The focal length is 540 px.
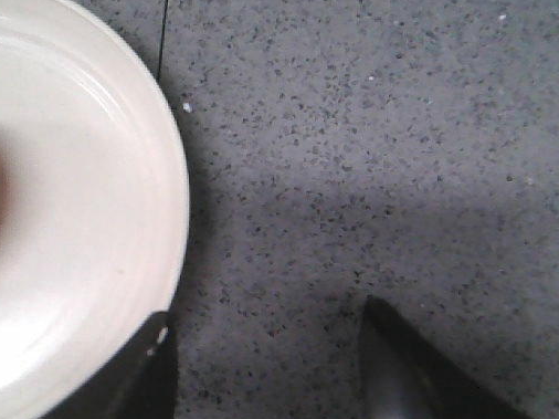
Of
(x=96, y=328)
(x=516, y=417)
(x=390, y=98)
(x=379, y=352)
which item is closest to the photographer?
(x=516, y=417)

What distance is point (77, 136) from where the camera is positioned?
0.744 ft

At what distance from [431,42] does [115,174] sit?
0.155 metres

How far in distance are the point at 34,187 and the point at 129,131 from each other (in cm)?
4.5

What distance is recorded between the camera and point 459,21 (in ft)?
0.845

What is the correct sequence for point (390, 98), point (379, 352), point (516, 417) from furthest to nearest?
point (390, 98), point (379, 352), point (516, 417)

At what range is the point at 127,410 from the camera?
7.7cm

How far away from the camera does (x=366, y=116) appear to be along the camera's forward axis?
0.793 ft

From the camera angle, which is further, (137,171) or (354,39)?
(354,39)

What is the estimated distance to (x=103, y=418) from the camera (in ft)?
0.244

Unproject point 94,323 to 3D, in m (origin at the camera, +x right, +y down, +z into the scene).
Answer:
(-0.070, 0.043, 0.207)

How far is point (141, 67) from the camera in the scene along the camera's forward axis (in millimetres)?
209

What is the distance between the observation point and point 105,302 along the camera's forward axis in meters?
0.210

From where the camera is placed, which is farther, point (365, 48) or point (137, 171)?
point (365, 48)

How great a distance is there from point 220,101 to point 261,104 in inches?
0.71

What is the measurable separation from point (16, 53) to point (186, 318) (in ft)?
0.440

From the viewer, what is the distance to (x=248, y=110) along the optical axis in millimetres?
239

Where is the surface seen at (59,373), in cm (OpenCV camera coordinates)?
(-8.1, 6.0, 20.1)

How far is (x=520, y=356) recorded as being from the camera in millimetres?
221

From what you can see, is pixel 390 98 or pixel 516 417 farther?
pixel 390 98

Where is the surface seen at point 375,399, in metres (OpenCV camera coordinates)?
(0.018, 0.035, 0.103)

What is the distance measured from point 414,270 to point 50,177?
155mm

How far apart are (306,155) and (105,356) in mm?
114
